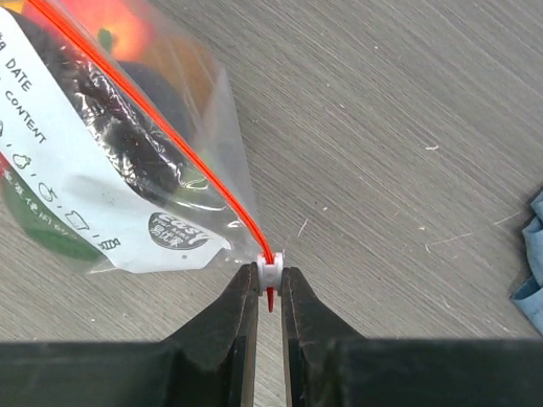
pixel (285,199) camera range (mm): 344
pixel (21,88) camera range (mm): 155
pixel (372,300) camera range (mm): 340
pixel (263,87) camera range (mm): 355
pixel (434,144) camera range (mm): 365
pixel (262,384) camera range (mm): 321
